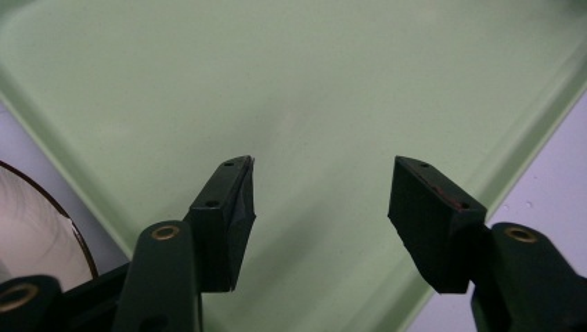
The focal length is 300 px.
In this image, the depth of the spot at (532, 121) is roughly 18.8 centimetres.
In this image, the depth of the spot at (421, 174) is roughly 8.6 centimetres.
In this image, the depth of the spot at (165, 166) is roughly 15.0 centimetres.
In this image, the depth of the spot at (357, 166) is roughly 16.2 centimetres.
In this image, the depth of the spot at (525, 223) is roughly 16.4 centimetres.
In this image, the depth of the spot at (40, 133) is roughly 14.3 centimetres.
